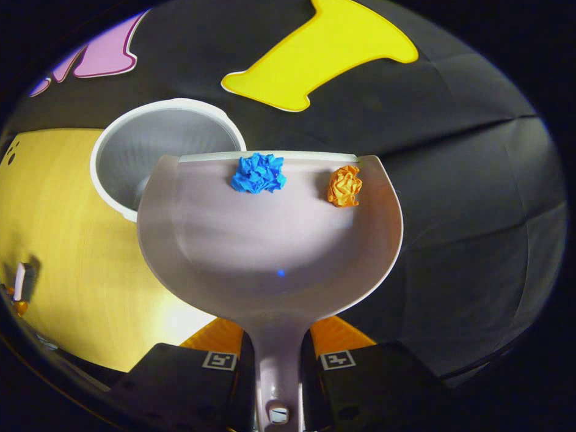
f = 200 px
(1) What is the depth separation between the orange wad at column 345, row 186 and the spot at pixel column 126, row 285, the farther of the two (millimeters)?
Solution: 111 millimeters.
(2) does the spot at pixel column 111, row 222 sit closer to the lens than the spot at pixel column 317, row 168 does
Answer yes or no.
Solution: No.
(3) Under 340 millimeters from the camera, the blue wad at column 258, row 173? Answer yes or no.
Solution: Yes.
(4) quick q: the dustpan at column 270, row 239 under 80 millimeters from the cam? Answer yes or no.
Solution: No.
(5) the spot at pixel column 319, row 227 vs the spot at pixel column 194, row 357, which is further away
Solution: The spot at pixel column 319, row 227.
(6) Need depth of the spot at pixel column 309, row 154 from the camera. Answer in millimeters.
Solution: 179 millimeters.
